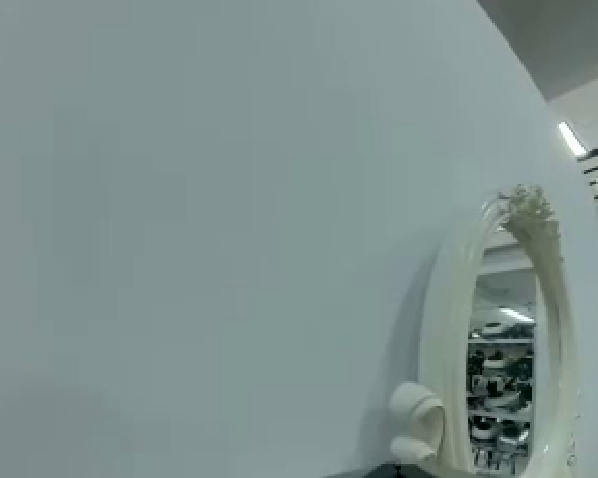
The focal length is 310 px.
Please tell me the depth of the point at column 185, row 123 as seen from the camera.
About 38.8 centimetres
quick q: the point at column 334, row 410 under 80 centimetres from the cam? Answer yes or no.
Yes
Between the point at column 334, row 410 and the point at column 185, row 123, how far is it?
About 39.5 centimetres
